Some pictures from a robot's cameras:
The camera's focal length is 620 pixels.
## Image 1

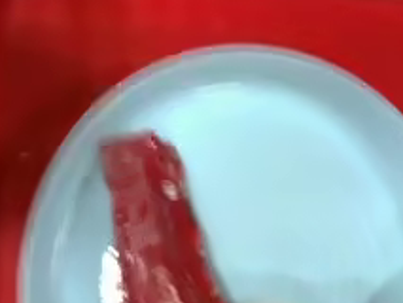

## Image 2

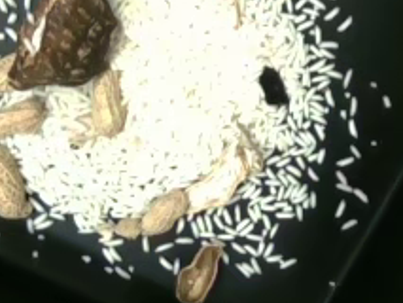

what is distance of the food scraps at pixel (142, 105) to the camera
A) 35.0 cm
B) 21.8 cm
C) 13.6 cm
B)
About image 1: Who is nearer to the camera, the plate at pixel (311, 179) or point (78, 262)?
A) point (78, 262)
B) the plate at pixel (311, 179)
A)
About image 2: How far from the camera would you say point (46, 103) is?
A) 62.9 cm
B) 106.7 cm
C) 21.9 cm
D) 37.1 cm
C)
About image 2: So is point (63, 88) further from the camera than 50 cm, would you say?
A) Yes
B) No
B)
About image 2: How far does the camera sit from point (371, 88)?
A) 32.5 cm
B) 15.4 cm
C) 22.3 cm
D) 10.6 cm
C)
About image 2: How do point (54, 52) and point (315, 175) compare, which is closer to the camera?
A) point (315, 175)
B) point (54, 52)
B)
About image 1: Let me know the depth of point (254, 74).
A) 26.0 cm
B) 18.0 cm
A)
